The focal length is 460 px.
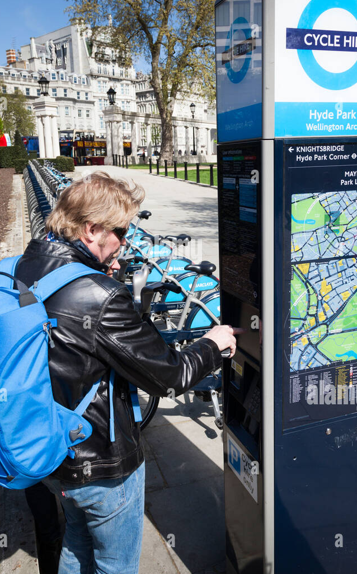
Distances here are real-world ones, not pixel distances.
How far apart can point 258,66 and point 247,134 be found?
0.23 meters

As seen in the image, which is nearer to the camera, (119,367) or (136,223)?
(119,367)

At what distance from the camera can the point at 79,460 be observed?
5.17 ft

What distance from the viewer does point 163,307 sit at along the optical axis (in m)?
4.77

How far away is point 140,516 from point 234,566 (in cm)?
76

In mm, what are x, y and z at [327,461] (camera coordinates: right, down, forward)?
(614, 718, 1923)

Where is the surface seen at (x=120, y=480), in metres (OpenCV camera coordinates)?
(-0.21, 0.69, 1.66)

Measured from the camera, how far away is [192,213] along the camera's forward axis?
1365 centimetres

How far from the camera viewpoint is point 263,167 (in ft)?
5.16

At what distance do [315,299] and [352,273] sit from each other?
0.64ft

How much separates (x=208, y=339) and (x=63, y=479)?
729 millimetres

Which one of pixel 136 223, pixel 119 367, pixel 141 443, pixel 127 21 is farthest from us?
pixel 127 21

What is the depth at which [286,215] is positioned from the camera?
1.65 metres

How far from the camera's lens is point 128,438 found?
1.65 m

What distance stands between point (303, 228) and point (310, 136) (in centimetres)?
33

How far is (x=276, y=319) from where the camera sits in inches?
68.1

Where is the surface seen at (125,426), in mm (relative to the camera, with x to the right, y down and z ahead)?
(-192, 498, 1655)

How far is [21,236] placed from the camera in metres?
10.3

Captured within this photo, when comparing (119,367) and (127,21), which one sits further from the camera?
(127,21)

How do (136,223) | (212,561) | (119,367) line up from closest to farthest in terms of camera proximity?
(119,367) → (212,561) → (136,223)

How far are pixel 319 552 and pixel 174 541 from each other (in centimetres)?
96

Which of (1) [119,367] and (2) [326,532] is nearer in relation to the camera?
(1) [119,367]

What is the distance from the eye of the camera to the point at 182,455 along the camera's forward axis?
348 cm
